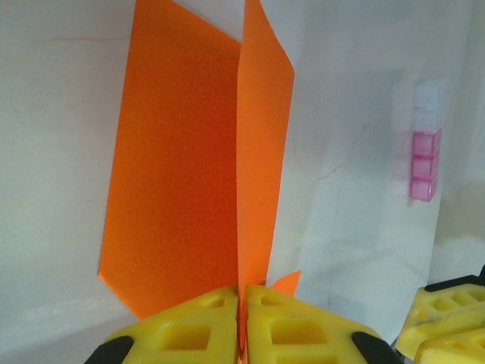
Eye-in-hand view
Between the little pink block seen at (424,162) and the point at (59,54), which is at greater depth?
the little pink block seen at (424,162)
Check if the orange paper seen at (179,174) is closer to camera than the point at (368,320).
yes
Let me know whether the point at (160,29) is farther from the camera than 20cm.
no
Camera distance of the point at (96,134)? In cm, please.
approximately 10.0cm
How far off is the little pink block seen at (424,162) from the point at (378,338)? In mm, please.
approximately 378mm
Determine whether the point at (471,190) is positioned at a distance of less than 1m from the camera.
yes
